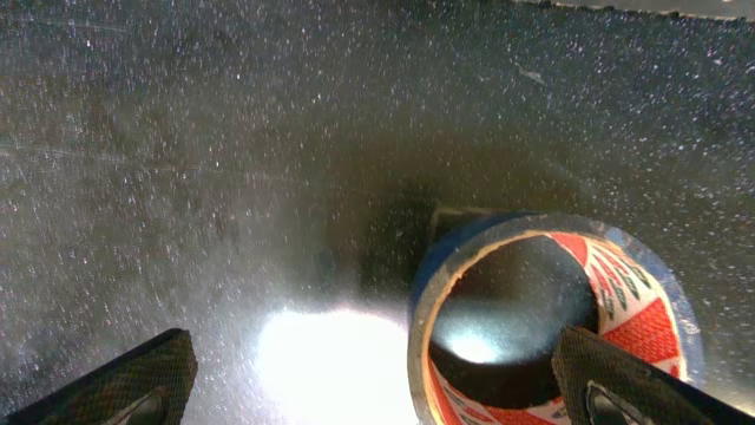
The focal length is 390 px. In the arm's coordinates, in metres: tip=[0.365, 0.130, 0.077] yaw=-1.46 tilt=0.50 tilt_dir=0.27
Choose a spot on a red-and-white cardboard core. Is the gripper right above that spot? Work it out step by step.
Red-and-white cardboard core: pixel (439, 275)
Going straight down, the gripper lands at: (391, 287)
Gap right in the picture ≈ 0.018 m
Gap up in the picture ≈ 0.013 m
Picture right, in the arm's axes = (cos(yaw), sin(yaw)) = (cos(-1.46), sin(-1.46)) = (0.111, -0.994)
Picture up, in the arm's axes = (-sin(yaw), cos(yaw)) = (0.994, 0.111)
Move = gap right * picture right + gap up * picture up = 0.018 * (0.111, -0.994) + 0.013 * (0.994, 0.111) = (0.015, -0.016) m
Target = tip + move = (0.365, 0.130) + (0.015, -0.016) = (0.380, 0.114) m
Length of the move = sqrt(0.015^2 + (-0.016)^2) = 0.022 m
Lined up (within 0.02 m)? 0.022 >= 0.02, so no
